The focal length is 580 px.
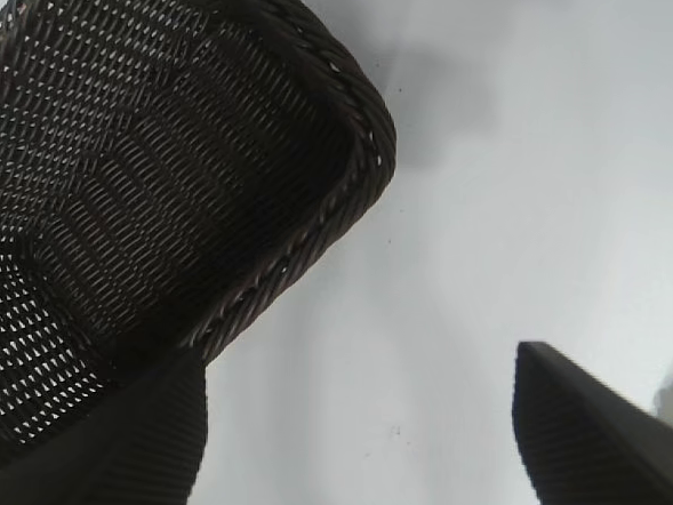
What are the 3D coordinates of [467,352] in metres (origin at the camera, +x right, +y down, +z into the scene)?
(0.074, 0.056, 0.330)

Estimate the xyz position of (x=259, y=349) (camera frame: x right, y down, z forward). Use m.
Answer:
(-0.047, 0.059, 0.362)

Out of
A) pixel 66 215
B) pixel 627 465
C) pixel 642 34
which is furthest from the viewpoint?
pixel 66 215

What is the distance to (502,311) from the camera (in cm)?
32.6

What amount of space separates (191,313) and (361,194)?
0.526ft

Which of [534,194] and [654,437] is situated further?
[534,194]

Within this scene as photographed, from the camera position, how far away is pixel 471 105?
33.0cm

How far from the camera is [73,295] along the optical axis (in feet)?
1.288

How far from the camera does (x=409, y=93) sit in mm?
339

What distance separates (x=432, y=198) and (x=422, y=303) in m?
0.061

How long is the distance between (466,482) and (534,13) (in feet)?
0.862

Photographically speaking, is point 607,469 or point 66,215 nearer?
point 607,469

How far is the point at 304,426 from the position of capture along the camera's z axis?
1.162ft

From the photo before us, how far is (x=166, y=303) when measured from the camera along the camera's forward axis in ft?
1.238

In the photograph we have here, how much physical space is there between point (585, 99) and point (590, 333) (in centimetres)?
12.6

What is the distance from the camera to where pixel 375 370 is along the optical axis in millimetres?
344

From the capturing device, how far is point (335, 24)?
1.154 ft

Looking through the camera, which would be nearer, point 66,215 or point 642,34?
point 642,34

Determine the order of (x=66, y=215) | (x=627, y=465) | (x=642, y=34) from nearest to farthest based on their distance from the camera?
(x=627, y=465)
(x=642, y=34)
(x=66, y=215)

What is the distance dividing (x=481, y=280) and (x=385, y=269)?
0.055 metres

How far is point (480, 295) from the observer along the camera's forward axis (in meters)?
0.329

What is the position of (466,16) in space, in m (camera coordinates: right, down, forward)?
(0.074, -0.134, 0.331)

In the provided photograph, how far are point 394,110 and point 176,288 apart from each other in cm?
17.5
